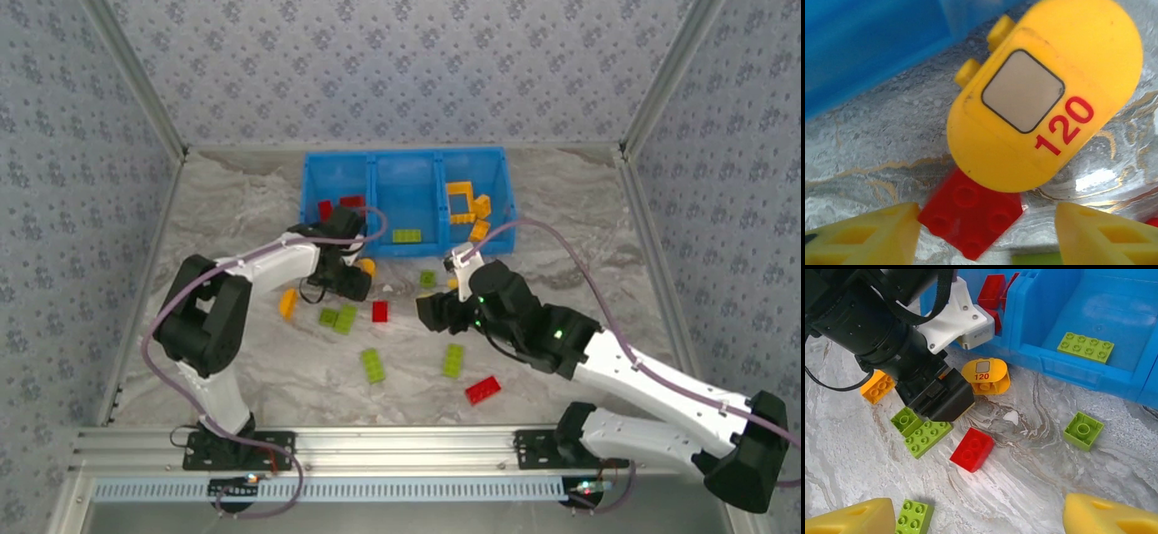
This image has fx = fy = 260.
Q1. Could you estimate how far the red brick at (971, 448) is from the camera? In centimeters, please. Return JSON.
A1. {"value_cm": 31.0}

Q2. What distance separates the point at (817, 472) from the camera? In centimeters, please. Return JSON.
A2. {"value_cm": 37.1}

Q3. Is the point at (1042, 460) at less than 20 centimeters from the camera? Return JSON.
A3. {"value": false}

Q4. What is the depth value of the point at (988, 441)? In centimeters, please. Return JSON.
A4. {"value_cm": 30.8}

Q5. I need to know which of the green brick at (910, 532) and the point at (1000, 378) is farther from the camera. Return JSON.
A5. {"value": "point at (1000, 378)"}

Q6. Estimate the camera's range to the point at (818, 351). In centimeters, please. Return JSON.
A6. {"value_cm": 52.0}

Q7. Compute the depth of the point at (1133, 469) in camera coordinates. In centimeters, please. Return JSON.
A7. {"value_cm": 27.7}

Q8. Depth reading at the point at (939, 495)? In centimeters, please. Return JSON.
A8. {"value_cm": 31.1}

